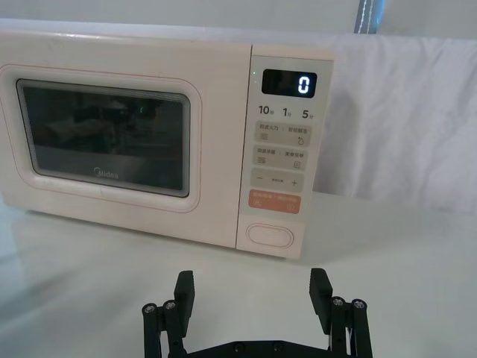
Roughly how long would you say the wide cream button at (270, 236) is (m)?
0.058
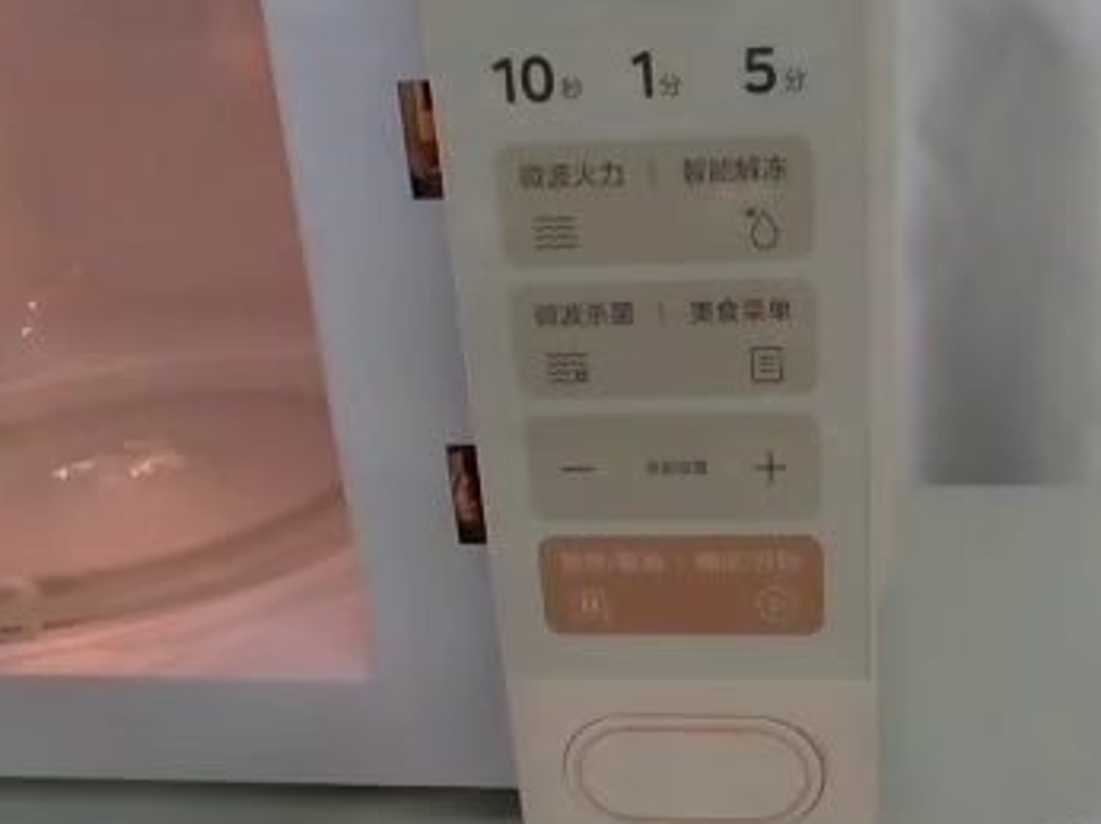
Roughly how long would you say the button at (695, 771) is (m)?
0.057
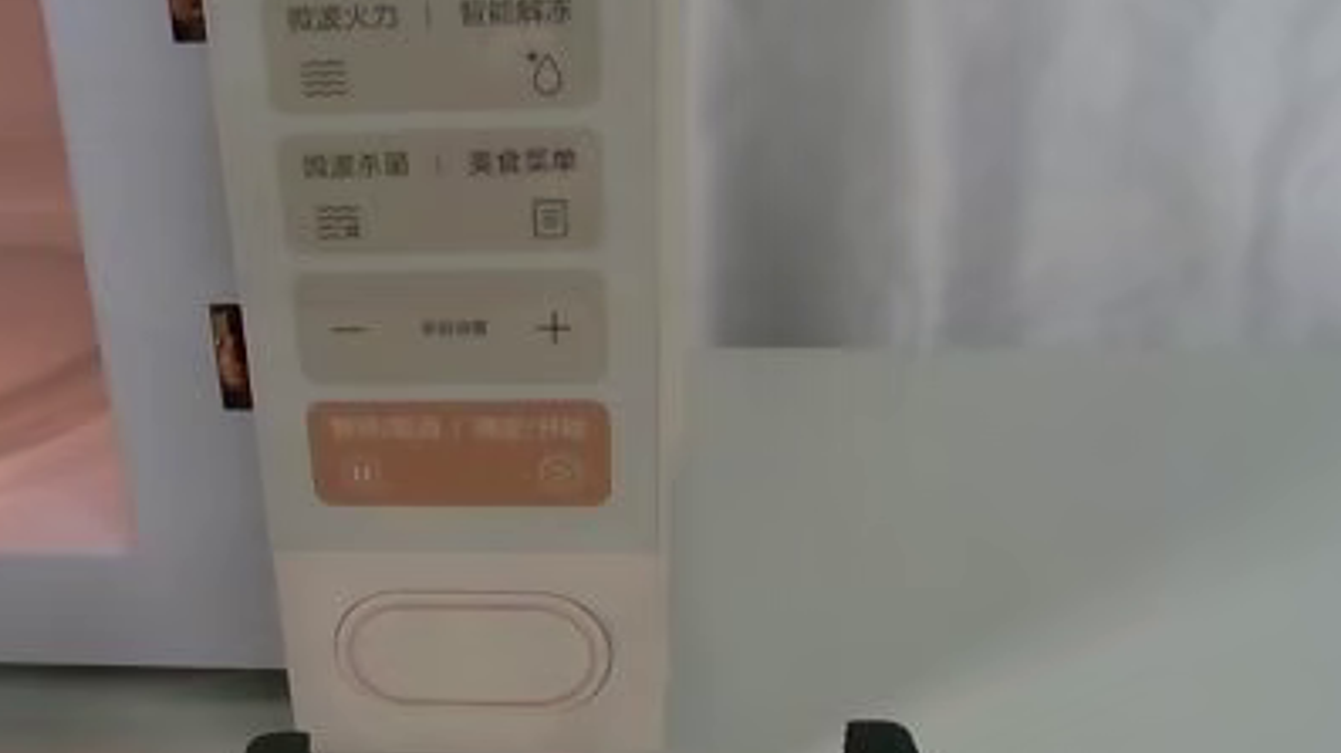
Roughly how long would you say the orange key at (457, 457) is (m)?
0.058
